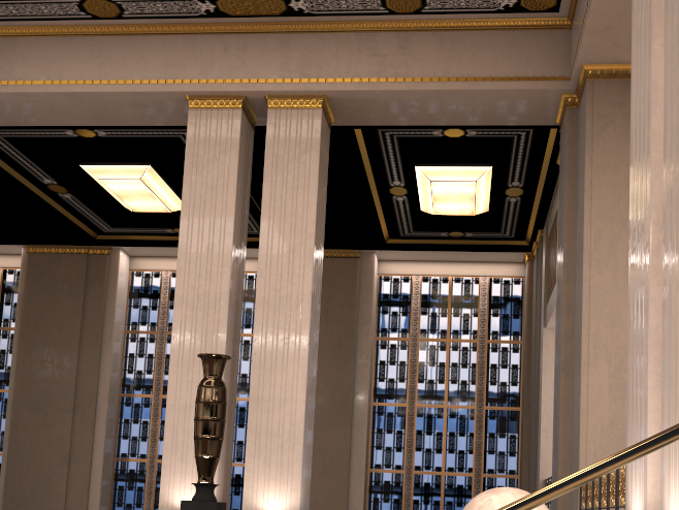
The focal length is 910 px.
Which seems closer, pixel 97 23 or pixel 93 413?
pixel 97 23

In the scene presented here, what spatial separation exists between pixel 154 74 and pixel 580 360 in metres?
6.44

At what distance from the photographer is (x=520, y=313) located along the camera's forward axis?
18.2m

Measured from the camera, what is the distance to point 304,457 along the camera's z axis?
35.5 feet

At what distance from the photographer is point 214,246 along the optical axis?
455 inches

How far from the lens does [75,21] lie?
1232 centimetres

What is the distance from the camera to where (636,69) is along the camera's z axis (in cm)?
623

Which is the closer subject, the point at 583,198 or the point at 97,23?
the point at 583,198

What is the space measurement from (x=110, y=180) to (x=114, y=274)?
4.27 metres

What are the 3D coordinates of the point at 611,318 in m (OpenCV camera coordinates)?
(2.98, 0.69, 9.92)

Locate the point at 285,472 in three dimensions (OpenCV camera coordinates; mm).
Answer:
(-652, 2577, 10626)

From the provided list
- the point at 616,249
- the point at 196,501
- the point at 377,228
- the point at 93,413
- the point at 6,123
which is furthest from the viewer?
the point at 93,413

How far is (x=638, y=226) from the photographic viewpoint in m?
5.79

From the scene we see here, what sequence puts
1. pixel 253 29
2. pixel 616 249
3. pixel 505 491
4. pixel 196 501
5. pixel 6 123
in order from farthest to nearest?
pixel 6 123, pixel 253 29, pixel 616 249, pixel 196 501, pixel 505 491

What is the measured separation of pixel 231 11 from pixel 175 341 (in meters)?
4.12

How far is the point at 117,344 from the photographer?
61.6 feet

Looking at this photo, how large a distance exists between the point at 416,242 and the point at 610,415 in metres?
8.68

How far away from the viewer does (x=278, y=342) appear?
11.1 meters

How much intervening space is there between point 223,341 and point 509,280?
8718mm

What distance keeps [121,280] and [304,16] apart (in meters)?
8.99

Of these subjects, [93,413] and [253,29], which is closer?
[253,29]

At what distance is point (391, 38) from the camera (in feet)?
38.8

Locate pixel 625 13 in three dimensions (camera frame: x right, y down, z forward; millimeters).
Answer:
(2921, -2420, 9716)
